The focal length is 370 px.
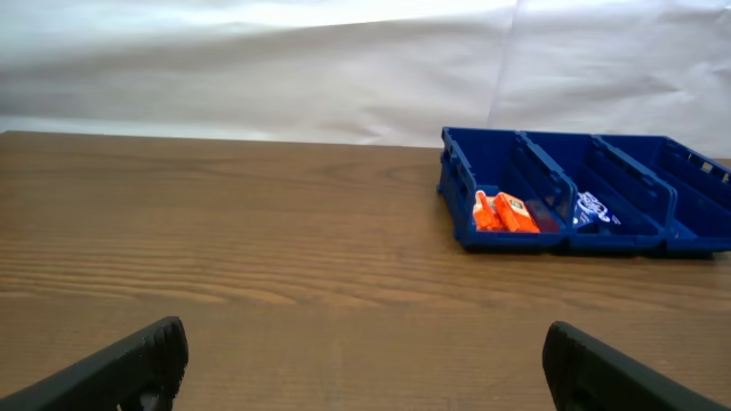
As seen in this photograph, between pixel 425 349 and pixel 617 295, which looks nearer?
pixel 425 349

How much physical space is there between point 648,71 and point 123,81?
29.87 inches

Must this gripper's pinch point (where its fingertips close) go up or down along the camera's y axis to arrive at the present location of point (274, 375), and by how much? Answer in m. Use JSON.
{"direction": "down", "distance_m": 0.084}

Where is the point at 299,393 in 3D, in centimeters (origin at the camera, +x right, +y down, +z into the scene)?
(-3.9, 12.8, 25.2)

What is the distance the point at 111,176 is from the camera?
48.2cm

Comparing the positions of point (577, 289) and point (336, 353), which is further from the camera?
point (577, 289)

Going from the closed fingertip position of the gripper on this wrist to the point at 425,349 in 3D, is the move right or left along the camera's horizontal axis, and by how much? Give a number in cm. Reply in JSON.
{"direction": "right", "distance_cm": 5.3}

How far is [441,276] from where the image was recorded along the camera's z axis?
357mm

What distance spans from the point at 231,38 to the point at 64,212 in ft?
0.98

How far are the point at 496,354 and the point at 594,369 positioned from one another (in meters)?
0.24

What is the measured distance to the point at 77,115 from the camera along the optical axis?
56.1 centimetres

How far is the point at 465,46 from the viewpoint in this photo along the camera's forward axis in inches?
19.91

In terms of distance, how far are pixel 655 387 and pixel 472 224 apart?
0.999 feet

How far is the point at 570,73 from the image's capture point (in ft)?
1.73

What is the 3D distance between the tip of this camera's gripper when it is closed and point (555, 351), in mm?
48

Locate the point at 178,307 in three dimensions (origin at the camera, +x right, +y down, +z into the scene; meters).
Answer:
(-0.150, 0.085, 0.309)

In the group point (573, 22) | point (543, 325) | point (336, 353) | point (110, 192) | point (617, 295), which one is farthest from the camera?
point (573, 22)

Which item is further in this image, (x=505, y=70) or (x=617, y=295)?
(x=505, y=70)

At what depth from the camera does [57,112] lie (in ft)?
1.83

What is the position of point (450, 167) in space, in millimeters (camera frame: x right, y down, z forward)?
(106, -45, 420)

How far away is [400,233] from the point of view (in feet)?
1.35

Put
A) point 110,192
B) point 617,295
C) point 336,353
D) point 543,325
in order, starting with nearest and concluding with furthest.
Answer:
1. point 336,353
2. point 543,325
3. point 617,295
4. point 110,192

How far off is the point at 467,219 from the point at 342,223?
0.14 m

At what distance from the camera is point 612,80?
0.53 m

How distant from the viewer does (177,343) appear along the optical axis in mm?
97

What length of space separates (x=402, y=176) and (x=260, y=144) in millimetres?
230

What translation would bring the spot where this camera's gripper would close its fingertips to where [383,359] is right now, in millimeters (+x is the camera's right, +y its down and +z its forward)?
(19, 79, 182)
